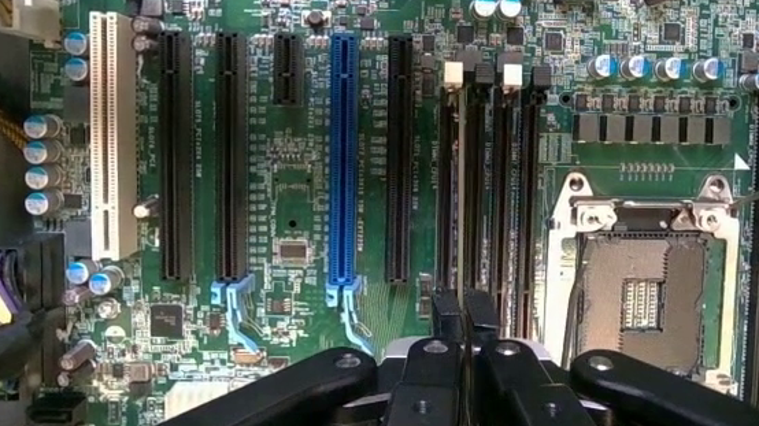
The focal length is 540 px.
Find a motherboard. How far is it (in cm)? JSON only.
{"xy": [302, 129], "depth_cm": 20.2}
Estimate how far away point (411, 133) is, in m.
0.201
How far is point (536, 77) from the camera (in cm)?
18.7
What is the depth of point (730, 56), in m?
0.208
